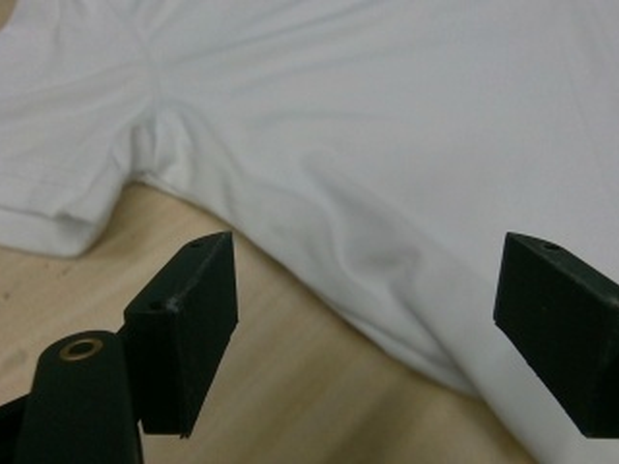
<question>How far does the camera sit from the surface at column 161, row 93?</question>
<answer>Approximately 8 inches</answer>
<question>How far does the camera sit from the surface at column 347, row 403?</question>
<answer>Approximately 5 inches</answer>
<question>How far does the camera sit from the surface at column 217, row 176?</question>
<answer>Approximately 7 inches</answer>
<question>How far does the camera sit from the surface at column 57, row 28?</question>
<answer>Approximately 8 inches</answer>
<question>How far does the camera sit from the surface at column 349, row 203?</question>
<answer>Approximately 6 inches</answer>
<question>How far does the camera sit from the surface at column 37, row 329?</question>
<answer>Approximately 6 inches</answer>
